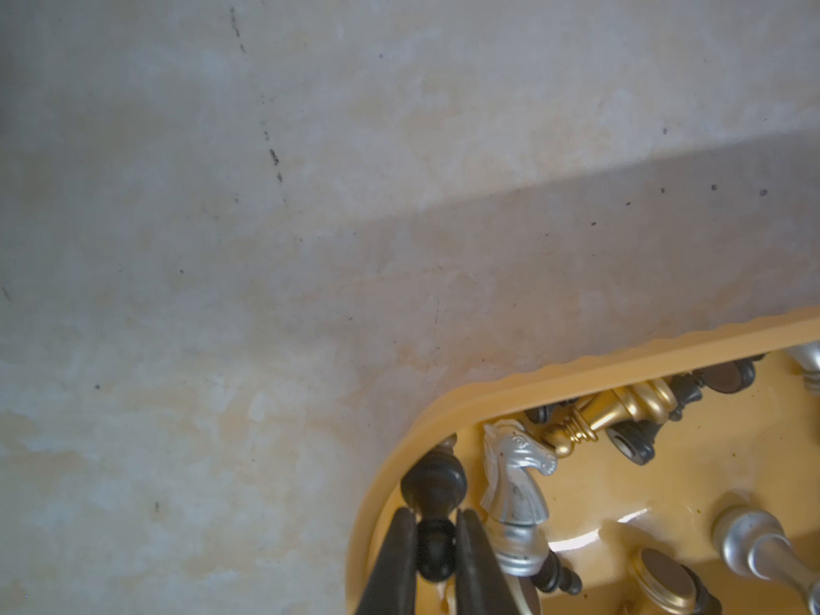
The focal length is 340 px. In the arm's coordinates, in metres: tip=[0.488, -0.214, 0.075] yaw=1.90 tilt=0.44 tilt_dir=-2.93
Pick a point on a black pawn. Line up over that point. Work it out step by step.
Black pawn: at (434, 482)
Where the gripper would land: (422, 515)
Offset right in the picture: about 0.004 m
Offset up in the picture: about 0.007 m
Picture right, in the arm's axes = (cos(yaw), sin(yaw)) = (cos(1.90), sin(1.90)) = (-0.323, 0.946)
Picture up, in the arm's axes = (-sin(yaw), cos(yaw)) = (-0.946, -0.323)
Move = offset right * picture right + offset up * picture up = 0.004 * (-0.323, 0.946) + 0.007 * (-0.946, -0.323) = (-0.008, 0.002) m
Goal = tip + move = (0.488, -0.214) + (-0.008, 0.002) = (0.480, -0.212) m
Distance to move = sqrt((-0.008)^2 + 0.002^2) = 0.008 m
Lined up to begin with (within 0.02 m)? 0.008 < 0.02, so yes
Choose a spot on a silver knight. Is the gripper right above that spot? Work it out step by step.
Silver knight: at (513, 479)
Where the gripper would land: (422, 515)
Offset right in the picture: about 0.038 m
Offset up in the picture: about -0.010 m (as if seen from straight overhead; perspective puts the point's pixel above the landing spot)
Picture right, in the arm's axes = (cos(yaw), sin(yaw)) = (cos(1.90), sin(1.90)) = (-0.323, 0.946)
Picture up, in the arm's axes = (-sin(yaw), cos(yaw)) = (-0.946, -0.323)
Move = offset right * picture right + offset up * picture up = 0.038 * (-0.323, 0.946) + (-0.010) * (-0.946, -0.323) = (-0.003, 0.039) m
Goal = tip + move = (0.488, -0.214) + (-0.003, 0.039) = (0.485, -0.175) m
Distance to move = sqrt((-0.003)^2 + 0.039^2) = 0.039 m
Lined up (within 0.02 m)? 0.039 >= 0.02, so no
